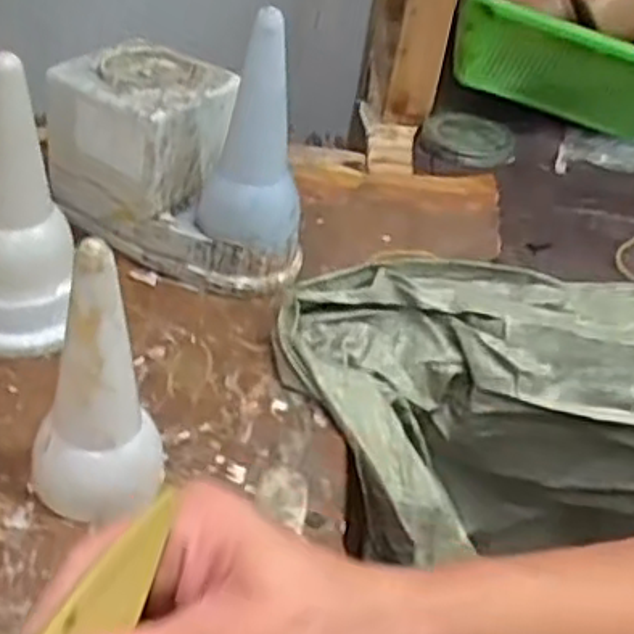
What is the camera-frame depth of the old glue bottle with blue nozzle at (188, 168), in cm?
64.0
